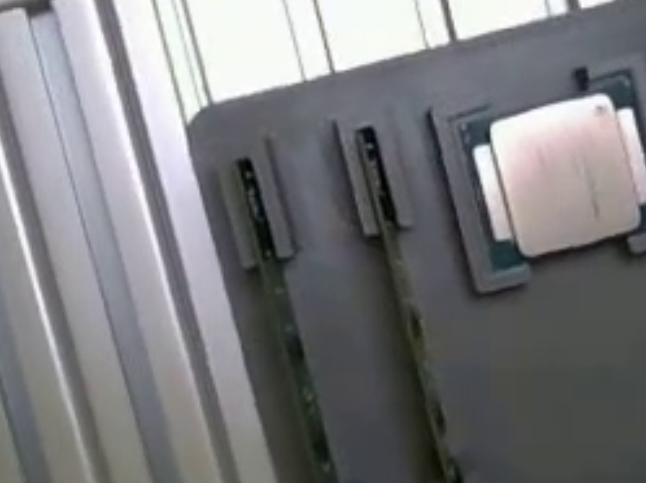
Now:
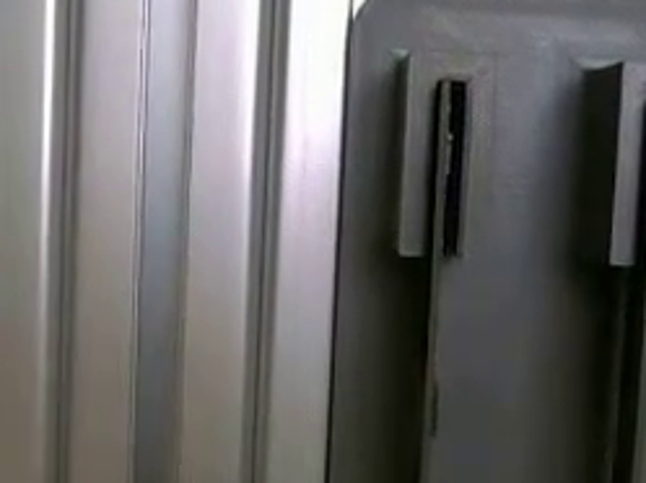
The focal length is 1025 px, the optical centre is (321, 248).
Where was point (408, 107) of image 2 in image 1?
[223, 182]
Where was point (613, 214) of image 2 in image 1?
[360, 206]
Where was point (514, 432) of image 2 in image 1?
[361, 352]
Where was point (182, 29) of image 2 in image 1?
[90, 172]
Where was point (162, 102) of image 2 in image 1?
[92, 219]
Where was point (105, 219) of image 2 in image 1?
[79, 300]
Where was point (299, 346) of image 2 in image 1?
[219, 340]
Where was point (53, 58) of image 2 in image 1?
[19, 213]
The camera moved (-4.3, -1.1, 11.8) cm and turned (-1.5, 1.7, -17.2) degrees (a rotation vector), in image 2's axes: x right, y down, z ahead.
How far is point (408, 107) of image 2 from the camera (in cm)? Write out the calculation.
Same point in image 1: (223, 182)
Lens distortion: small
Corrected for the turn = (223, 182) rotated by (1.5, -1.7, 17.2) degrees = (220, 124)
Parallax in x = 220 − 408 = -188 px
Pixels from centre = 220 − 321 = -101 px
Depth = (focal length × move right − pixels from centre × move ahead) ÷ parallax = (1025 × (-4.3) − (-101) × 11.8) ÷ (-188) = (-4407.5 − (-1191.8)) ÷ (-188) = -3215.7 ÷ (-188) = 17.1 cm
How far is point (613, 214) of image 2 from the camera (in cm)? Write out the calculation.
Same point in image 1: (360, 206)
Lens distortion: small
Corrected for the turn = (360, 206) rotated by (1.5, -1.7, 17.2) degrees = (345, 188)
Parallax in x = 345 − 613 = -268 px
Pixels from centre = 345 − 321 = 24 px
Depth = (focal length × move right − pixels from centre × move ahead) ÷ parallax = (1025 × (-4.3) − 24 × 11.8) ÷ (-268) = (-4407.5 − 283.2) ÷ (-268) = -4690.7 ÷ (-268) = 17.5 cm
